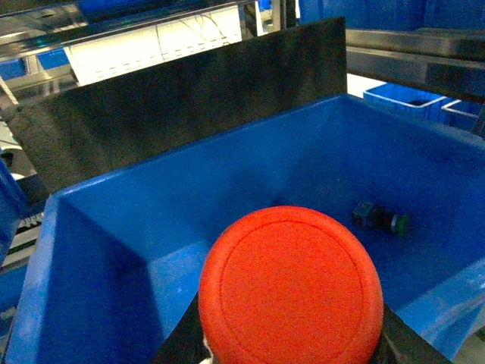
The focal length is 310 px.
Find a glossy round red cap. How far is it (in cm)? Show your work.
Location: (290, 293)
Opposite edges: (200, 285), (380, 285)
Size in the image = 380 - 200 = 180 px
True size ≈ 4.0 cm
Depth = focal length * true size / size in the image = 310 * 4.0 / 180 = 6.9 cm
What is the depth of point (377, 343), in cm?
6.5
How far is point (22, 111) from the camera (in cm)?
34.0
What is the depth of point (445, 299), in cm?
18.9
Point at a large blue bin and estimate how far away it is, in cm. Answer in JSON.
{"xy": [129, 235], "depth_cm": 44.2}
